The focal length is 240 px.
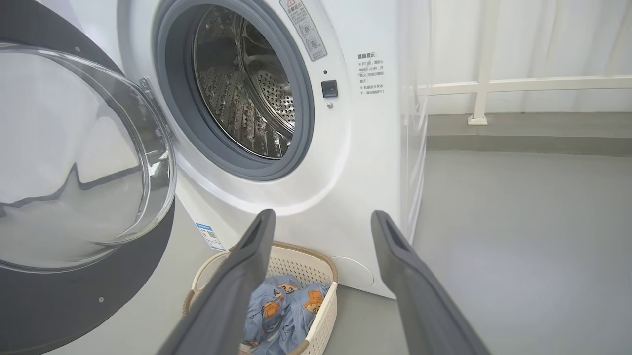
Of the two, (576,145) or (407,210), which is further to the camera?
(576,145)

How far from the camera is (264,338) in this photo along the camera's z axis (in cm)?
51.1

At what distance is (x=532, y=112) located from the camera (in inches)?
42.27

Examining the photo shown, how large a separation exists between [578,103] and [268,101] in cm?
130.2

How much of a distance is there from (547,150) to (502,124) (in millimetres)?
209

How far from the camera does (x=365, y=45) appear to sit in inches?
10.91

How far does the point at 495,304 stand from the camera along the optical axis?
51.1 cm

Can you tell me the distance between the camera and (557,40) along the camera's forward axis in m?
0.85

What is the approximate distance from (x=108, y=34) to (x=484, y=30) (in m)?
1.20

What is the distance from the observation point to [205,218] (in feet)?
2.26

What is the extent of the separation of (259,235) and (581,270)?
2.567 ft

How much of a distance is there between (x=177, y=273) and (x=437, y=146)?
1.15 m

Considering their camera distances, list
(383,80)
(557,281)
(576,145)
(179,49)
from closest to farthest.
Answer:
(383,80), (179,49), (557,281), (576,145)

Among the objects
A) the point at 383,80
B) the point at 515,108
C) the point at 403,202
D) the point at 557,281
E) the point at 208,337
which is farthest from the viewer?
the point at 515,108

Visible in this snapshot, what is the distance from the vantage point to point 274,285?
1.822 feet

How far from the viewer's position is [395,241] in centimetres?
9.2

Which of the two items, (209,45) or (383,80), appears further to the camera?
(209,45)

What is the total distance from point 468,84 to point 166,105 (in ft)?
3.76

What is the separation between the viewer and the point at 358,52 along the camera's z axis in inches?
11.15

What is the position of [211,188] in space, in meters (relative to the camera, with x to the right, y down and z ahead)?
(-0.257, -0.019, 0.598)

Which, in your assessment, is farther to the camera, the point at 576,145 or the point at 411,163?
the point at 576,145

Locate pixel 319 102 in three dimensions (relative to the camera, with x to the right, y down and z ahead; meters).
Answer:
(0.006, -0.140, 0.363)

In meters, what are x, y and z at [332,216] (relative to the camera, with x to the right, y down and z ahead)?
(0.031, 0.038, 0.462)
